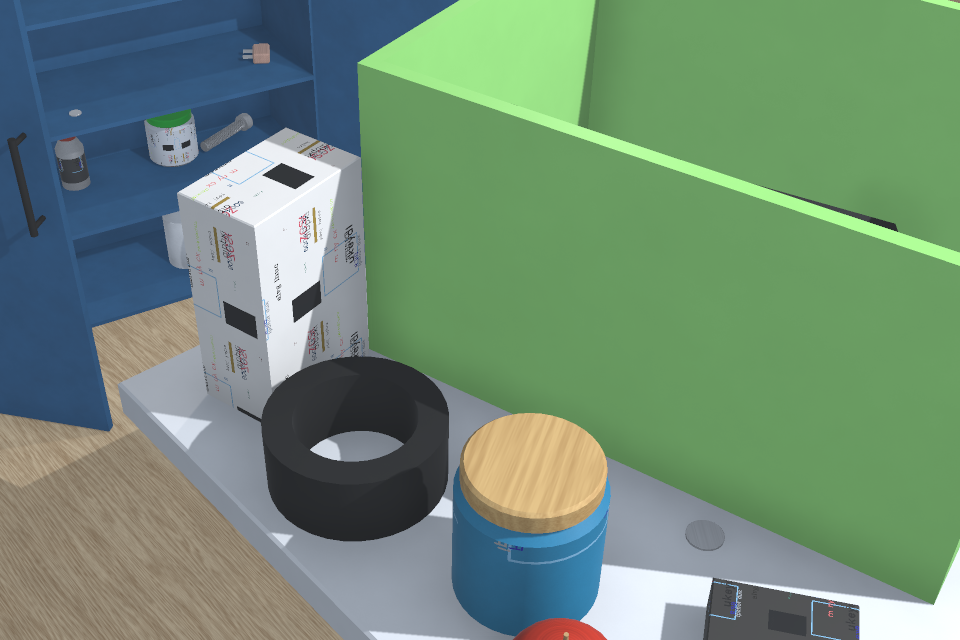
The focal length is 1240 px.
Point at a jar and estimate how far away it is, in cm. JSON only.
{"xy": [529, 522], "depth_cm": 62.1}
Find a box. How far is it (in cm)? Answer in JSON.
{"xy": [276, 265], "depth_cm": 73.4}
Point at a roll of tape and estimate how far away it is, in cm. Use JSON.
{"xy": [358, 486], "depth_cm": 70.2}
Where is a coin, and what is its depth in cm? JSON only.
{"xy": [704, 535], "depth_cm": 73.8}
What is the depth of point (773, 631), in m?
0.655
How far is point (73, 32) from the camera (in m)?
2.131
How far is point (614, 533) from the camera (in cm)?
74.1
